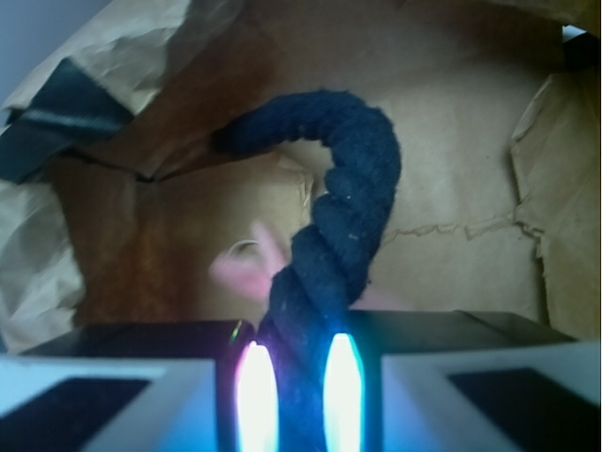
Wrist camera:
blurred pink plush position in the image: <246, 268>
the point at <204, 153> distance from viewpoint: 17.8 centimetres.
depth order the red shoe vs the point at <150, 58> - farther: Red shoe not visible.
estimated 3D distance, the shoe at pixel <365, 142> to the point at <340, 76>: No shoe in view.
